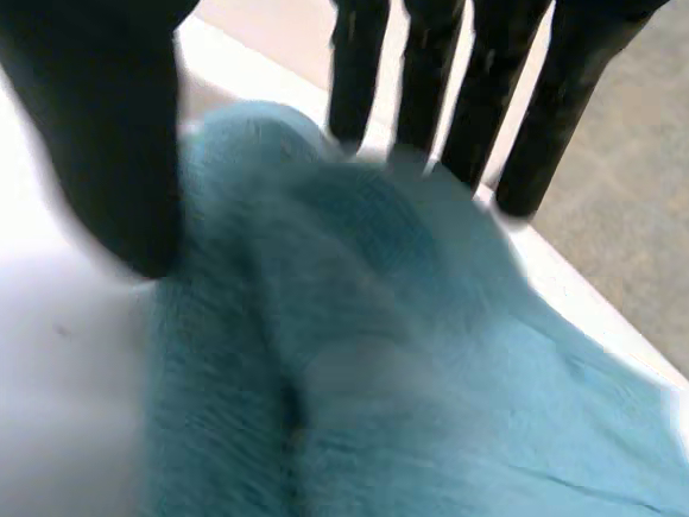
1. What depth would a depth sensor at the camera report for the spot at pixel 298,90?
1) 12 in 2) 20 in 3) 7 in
2
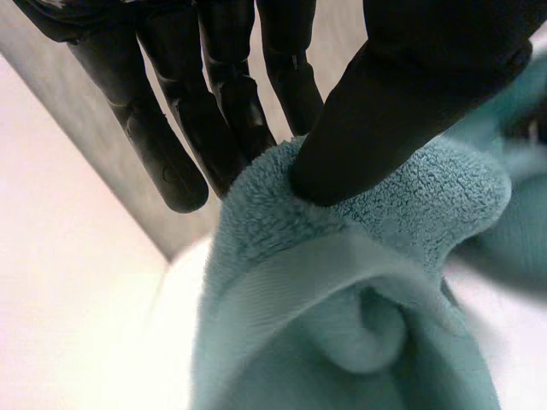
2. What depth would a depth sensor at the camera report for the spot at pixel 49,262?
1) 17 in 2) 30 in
1
